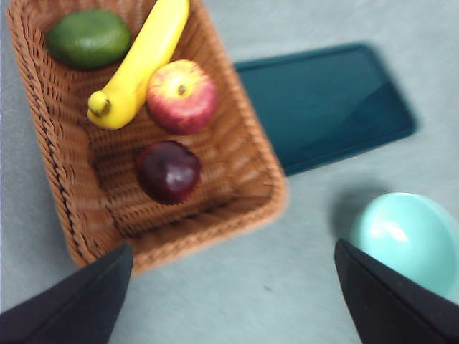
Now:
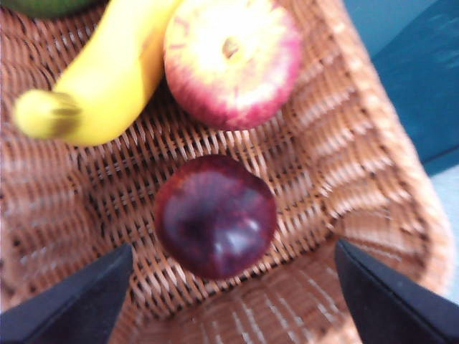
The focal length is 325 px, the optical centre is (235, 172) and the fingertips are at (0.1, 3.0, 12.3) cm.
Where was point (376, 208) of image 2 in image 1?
[253, 178]
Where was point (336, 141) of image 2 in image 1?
[235, 145]
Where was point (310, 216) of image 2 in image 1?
[222, 188]
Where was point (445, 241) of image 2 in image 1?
[280, 187]
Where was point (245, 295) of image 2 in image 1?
[183, 223]
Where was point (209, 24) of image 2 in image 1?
[172, 78]
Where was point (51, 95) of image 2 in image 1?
[105, 94]
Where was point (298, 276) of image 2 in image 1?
[214, 215]
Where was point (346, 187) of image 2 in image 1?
[240, 170]
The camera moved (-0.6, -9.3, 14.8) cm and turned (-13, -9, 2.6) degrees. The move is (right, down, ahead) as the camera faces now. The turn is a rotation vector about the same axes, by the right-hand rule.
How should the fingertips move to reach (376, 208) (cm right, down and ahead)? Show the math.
In image 1: (253, 178)
Lens distortion: small
Corrected for the turn = (253, 178) rotated by (13, 9, -2.6) degrees = (305, 100)
Parallax in y = 100 - 208 = -108 px
Pixels from centre = 100 - 172 = -72 px
Depth = (focal length * move down - pixels from centre * move ahead) / parallax = (325 * (-9.3) - (-72) * 14.8) / (-108) = (-3022.5 - (-1065.6)) / (-108) = -1956.9 / (-108) = 18.1 cm
Right of the camera = (x - centre x) * depth / focal length = (376 - 235) * 18.1 / 325 = 7.9 cm
Down from the camera = (y - centre y) * depth / focal length = (208 - 172) * 18.1 / 325 = 2.0 cm
Offset = (right, down, depth) - fingertips = (7.9, 2.0, 18.1) - (0.1, 3.0, 12.3) = (7.8, -1.0, 5.8) cm
Between the fingers? no
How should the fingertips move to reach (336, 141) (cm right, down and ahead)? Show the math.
In image 1: (235, 145)
Lens distortion: small
Corrected for the turn = (235, 145) rotated by (13, 9, -2.6) degrees = (285, 66)
Parallax in y = 66 - 141 = -75 px
Pixels from centre = 66 - 172 = -106 px
Depth = (focal length * move down - pixels from centre * move ahead) / parallax = (325 * (-9.3) - (-106) * 14.8) / (-75) = (-3022.5 - (-1568.8)) / (-75) = -1453.7 / (-75) = 19.4 cm
Right of the camera = (x - centre x) * depth / focal length = (336 - 235) * 19.4 / 325 = 6.0 cm
Down from the camera = (y - centre y) * depth / focal length = (141 - 172) * 19.4 / 325 = -1.9 cm
Offset = (right, down, depth) - fingertips = (6.0, -1.9, 19.4) - (0.1, 3.0, 12.3) = (5.9, -4.9, 7.1) cm
Between the fingers? no
